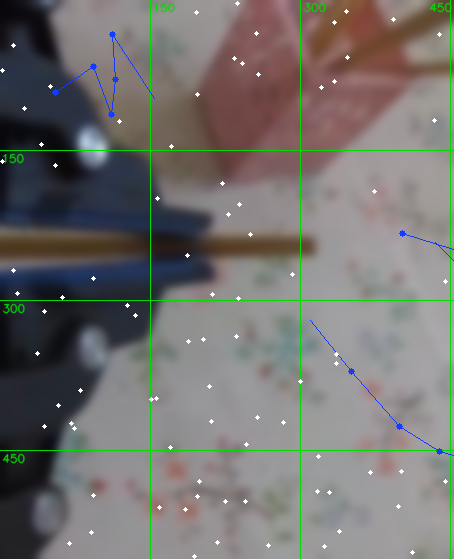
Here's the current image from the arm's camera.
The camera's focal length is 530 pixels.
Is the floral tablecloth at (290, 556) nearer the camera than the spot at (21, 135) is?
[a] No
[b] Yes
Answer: [a] No
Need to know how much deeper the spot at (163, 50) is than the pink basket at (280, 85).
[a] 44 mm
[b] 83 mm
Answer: [b] 83 mm
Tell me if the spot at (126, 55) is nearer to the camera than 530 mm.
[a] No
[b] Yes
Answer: [b] Yes
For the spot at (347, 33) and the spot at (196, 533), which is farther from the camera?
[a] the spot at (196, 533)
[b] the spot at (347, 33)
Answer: [b] the spot at (347, 33)
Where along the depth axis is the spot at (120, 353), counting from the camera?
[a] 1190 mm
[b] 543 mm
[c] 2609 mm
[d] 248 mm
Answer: [d] 248 mm
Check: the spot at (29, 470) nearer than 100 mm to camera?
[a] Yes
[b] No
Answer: [a] Yes
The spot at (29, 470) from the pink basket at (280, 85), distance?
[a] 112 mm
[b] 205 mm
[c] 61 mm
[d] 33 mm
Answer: [b] 205 mm
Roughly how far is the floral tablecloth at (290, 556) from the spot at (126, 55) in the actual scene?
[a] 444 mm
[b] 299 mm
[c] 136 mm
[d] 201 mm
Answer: [b] 299 mm
